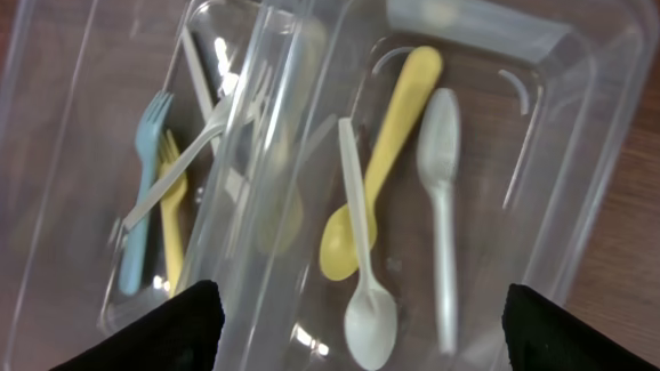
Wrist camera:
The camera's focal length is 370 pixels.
Input: To widen the gripper's gap from the white spoon at [437, 152], is a move to the left or to the right needed?
Output: Left.
Input: Relative position in the image: is the yellow fork at [168, 153] right or left of the white spoon at [437, 152]?
Output: Left.
Input: Is a 10cm forward movement of the gripper going to overshoot the yellow fork at [168, 153] with the fingertips? Answer yes or no.
Output: No.
